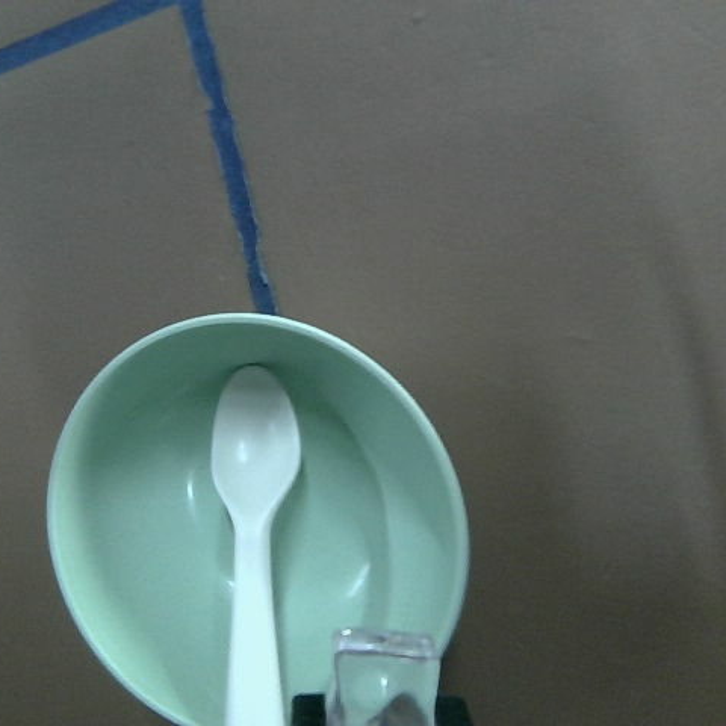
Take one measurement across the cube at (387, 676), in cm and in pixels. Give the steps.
Actual size: about 2.2 cm
Edges: (333, 676), (439, 676)
Size in pixels = 439 - 333 = 106 px
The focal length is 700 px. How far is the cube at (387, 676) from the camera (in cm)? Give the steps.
Distance from the camera = focal length * actual size / size in pixels = 700 * 2.2 / 106 = 14.5 cm
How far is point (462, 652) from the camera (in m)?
0.26
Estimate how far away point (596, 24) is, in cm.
23.4
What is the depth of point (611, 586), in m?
0.25
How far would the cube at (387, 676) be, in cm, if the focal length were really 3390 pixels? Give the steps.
Distance from the camera = focal length * actual size / size in pixels = 3390 * 2.2 / 106 = 70.4 cm
